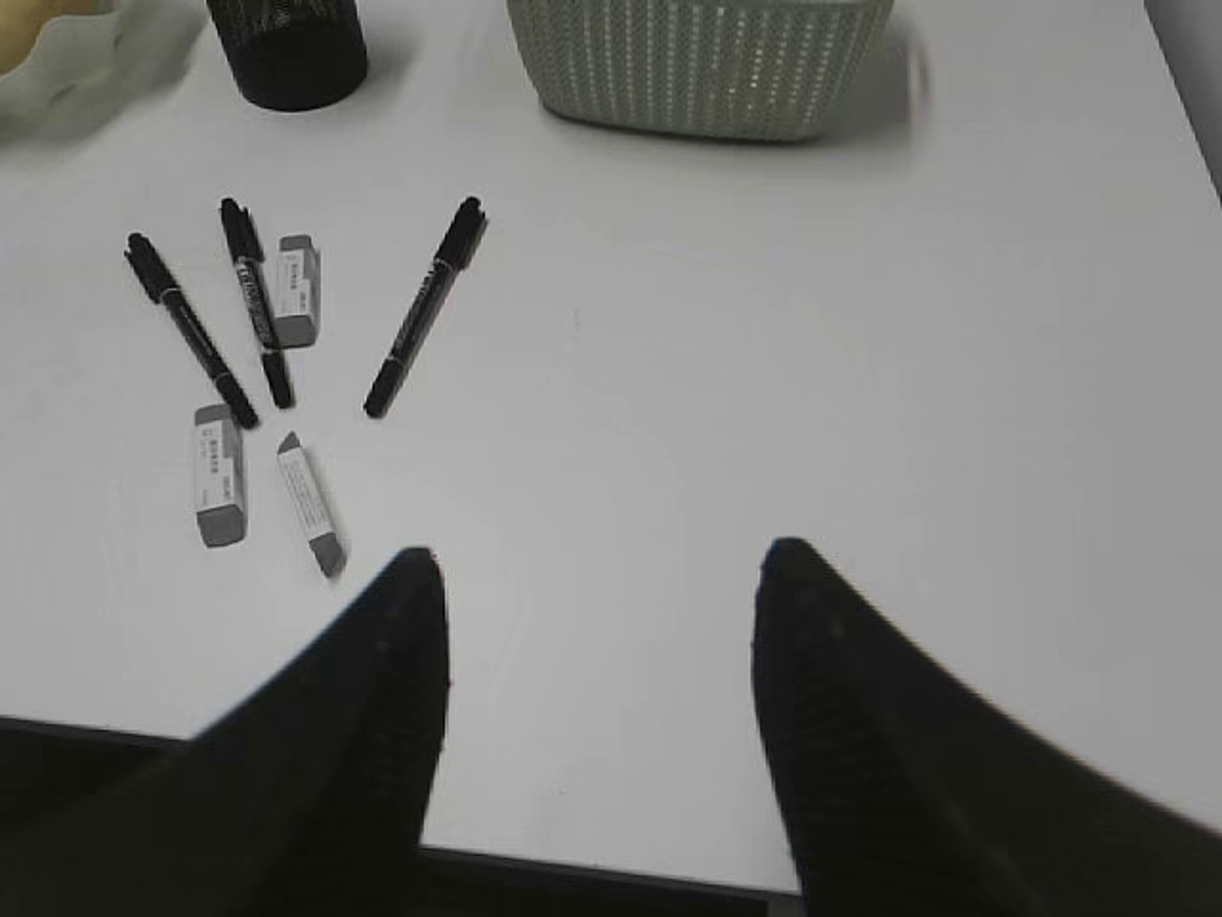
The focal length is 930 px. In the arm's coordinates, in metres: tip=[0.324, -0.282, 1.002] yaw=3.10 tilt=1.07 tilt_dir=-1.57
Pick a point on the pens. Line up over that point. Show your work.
Pens: pixel (426, 304)
Spot straight below the gripper: (642, 913)
Offset right in the image ≈ -0.088 m
Offset up in the image ≈ 0.247 m
Image right, in the arm's axes = (cos(yaw), sin(yaw)) = (cos(3.10), sin(3.10)) = (-0.999, 0.042)
Image up, in the arm's axes = (-sin(yaw), cos(yaw)) = (-0.042, -0.999)
Move = offset right · image right + offset up · image up = -0.088 · (-0.999, 0.042) + 0.247 · (-0.042, -0.999) = (0.078, -0.250) m
New position = tip + move = (0.324, -0.282) + (0.078, -0.250) = (0.402, -0.532) m
Distance to move = √(0.078² + (-0.250)²) = 0.262 m
Lined up already (within 0.02 m)? 0.262 ≥ 0.02, so no
